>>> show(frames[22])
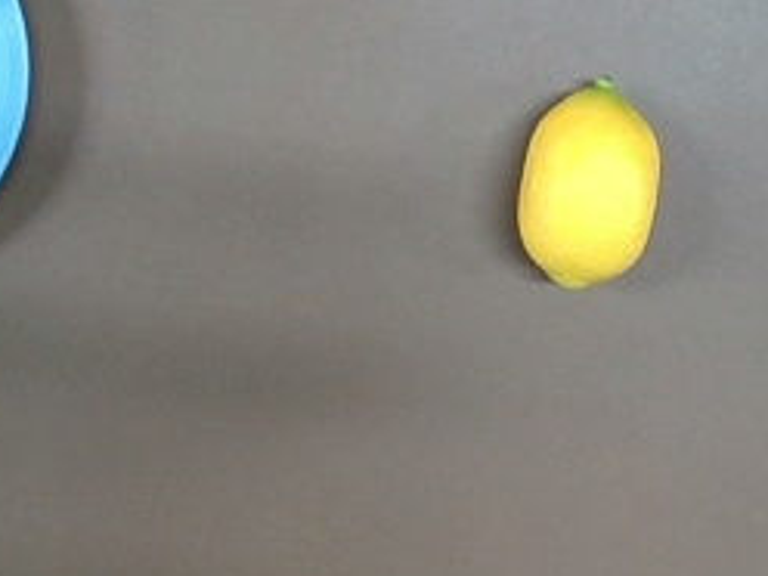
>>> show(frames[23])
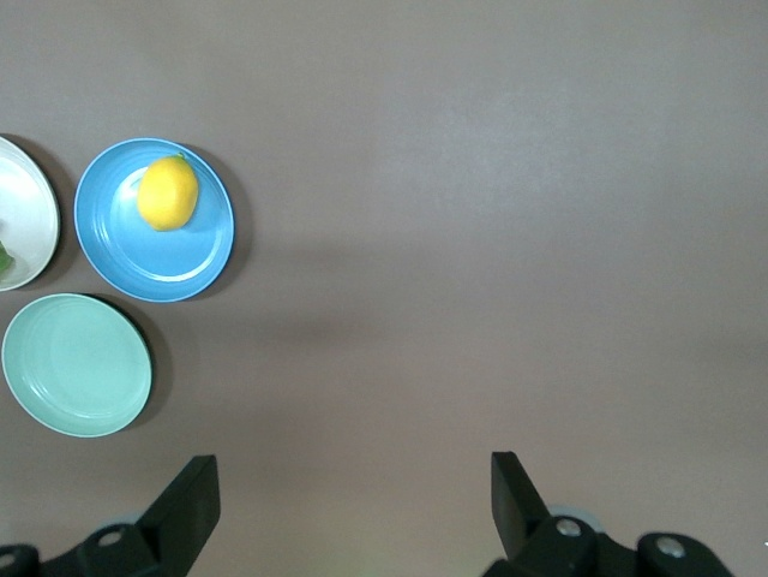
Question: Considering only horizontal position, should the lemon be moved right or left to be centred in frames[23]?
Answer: right

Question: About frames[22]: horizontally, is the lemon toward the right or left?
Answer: right

